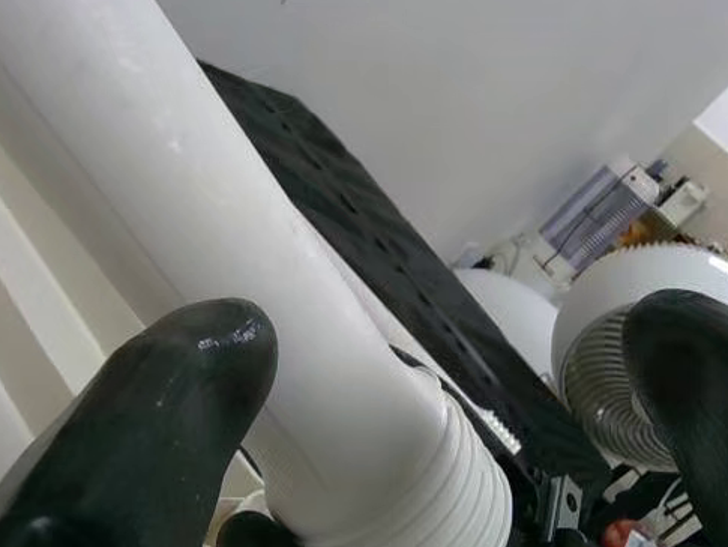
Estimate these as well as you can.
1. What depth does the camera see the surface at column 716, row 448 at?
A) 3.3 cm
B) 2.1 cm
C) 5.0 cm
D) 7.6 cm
D
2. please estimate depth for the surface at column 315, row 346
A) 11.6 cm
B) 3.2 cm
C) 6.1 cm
A
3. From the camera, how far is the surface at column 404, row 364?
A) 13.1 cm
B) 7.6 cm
A
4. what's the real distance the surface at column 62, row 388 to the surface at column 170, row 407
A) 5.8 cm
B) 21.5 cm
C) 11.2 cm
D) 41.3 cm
B
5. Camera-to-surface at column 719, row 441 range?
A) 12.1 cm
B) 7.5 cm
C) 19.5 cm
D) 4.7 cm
B
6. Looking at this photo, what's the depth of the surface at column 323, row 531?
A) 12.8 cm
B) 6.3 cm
A
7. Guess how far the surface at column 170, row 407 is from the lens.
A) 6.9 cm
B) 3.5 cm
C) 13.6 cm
A
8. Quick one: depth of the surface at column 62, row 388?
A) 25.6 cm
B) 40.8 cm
A
